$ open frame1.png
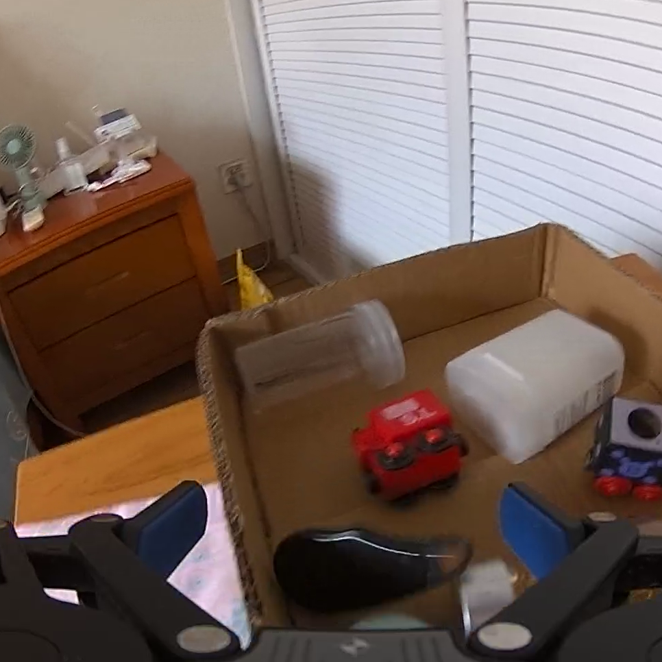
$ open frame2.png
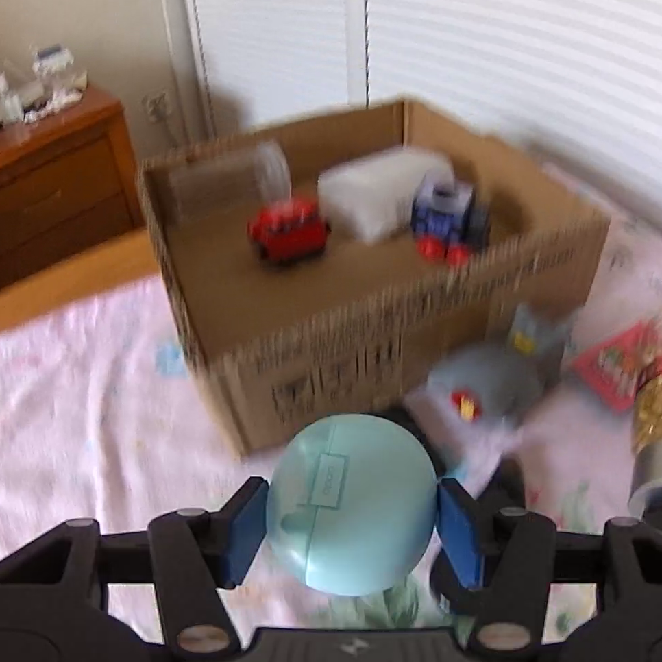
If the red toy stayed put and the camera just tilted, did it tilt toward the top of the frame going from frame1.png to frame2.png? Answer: No
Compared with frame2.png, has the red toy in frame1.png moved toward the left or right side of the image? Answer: Right
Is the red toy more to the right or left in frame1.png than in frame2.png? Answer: Right
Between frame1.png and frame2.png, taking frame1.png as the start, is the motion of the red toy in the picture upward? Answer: Yes
